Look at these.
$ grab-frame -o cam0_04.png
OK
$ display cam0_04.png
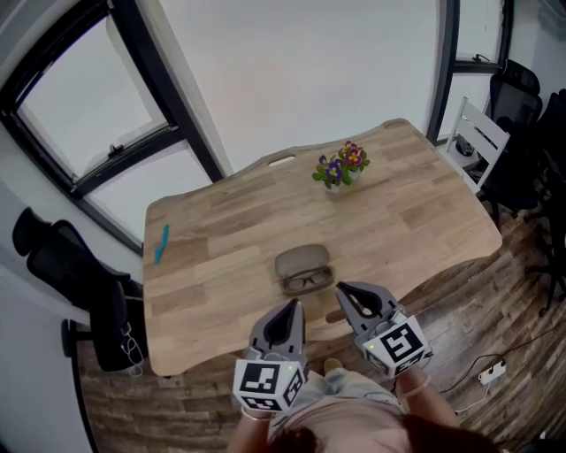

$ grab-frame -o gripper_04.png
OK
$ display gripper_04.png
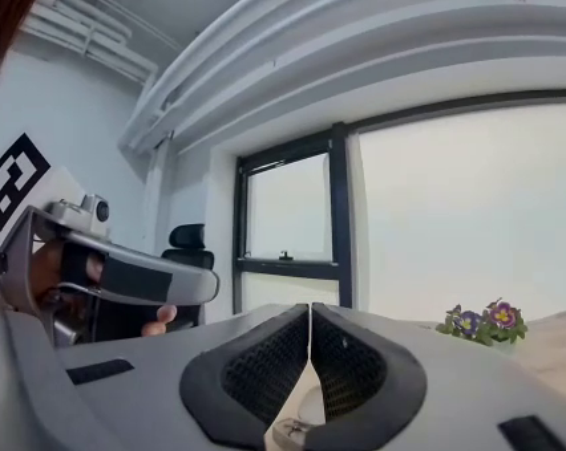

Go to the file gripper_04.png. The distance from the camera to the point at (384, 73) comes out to 70.9 centimetres.
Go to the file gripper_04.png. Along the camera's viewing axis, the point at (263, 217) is 152.7 centimetres out.
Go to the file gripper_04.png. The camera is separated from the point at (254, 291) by 152.5 centimetres.
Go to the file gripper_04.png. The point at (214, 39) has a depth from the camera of 70.2 centimetres.
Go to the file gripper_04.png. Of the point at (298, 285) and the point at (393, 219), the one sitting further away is the point at (298, 285).
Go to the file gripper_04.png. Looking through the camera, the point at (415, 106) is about 85.4 centimetres away.
